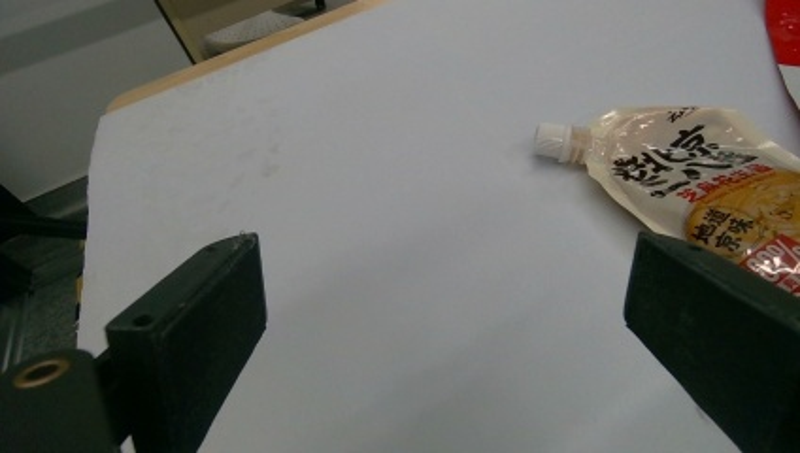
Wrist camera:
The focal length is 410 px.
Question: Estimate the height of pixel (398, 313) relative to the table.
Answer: Its height is 0 millimeters.

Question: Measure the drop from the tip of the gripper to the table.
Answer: The drop is 69 millimeters.

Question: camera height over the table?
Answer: The camera is at 159 millimeters.

